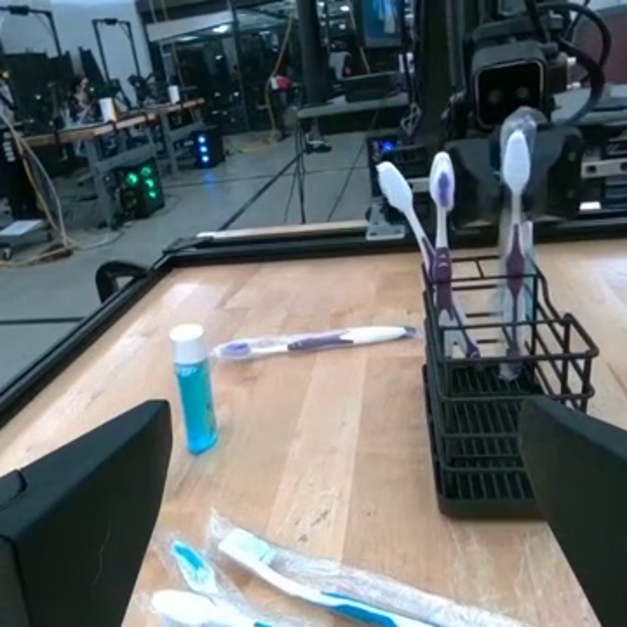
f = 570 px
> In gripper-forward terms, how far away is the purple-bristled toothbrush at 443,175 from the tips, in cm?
Roughly 27.6 centimeters.
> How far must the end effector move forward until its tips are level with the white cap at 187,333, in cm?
Estimated 26.2 centimeters.
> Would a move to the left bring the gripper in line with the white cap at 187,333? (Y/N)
Y.
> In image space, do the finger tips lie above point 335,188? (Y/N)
N.
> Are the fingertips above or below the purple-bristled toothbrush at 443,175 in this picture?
In the picture, the fingertips are below the purple-bristled toothbrush at 443,175.
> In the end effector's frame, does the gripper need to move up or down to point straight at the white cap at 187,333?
For pointing at the white cap at 187,333, the required vertical shift in the gripper's own frame is down.
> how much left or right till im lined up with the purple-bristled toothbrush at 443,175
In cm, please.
8.7 centimeters to the right to line up with the purple-bristled toothbrush at 443,175.
